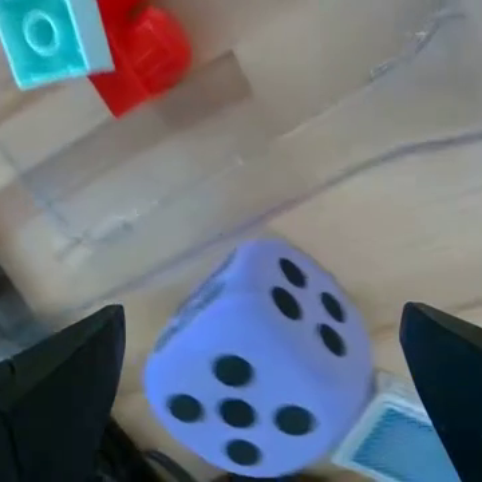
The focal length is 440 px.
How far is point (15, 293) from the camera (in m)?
0.296
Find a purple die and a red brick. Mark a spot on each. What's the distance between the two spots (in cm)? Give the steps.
Purple die: pixel (256, 362), depth ≈ 16.6 cm
Red brick: pixel (142, 67), depth ≈ 17.5 cm
Offset across the image ≈ 12.5 cm
Depth offset = 17.5 - 16.6 = 0.9 cm
Straight-line distance = sqrt(offset across the image^2 + depth offset^2) = sqrt(12.5^2 + 0.9^2) = 12.5 cm
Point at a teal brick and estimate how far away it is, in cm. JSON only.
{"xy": [46, 38], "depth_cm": 15.9}
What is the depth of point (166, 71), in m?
0.181
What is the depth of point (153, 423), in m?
0.320
